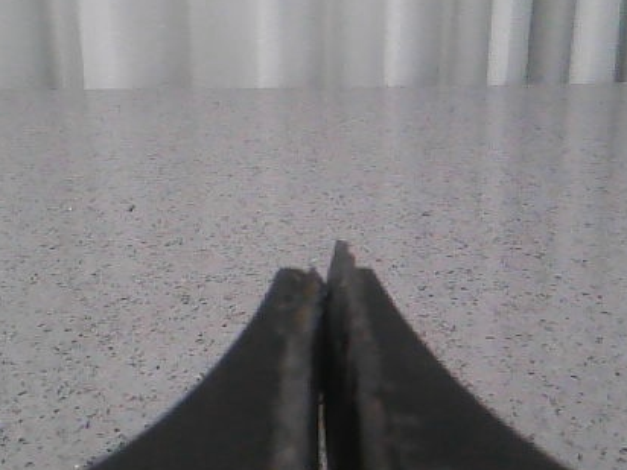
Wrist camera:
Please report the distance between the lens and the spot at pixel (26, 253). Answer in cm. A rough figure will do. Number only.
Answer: 40
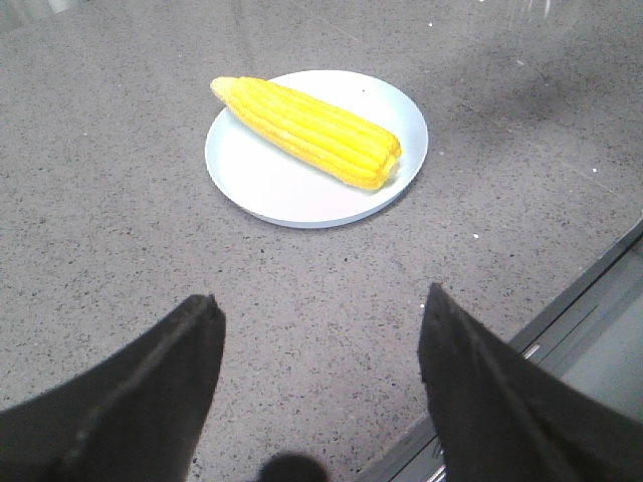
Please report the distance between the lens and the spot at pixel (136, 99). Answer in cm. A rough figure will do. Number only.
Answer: 49
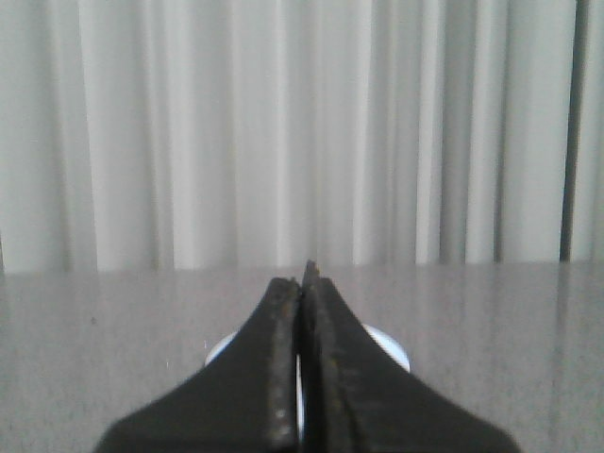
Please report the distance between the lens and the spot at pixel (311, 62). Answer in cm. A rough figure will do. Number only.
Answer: 75
